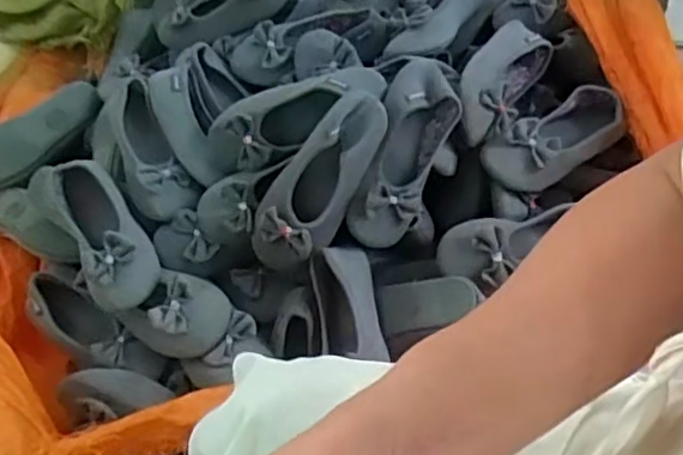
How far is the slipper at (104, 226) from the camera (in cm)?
87.8
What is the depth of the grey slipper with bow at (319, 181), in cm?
83.9
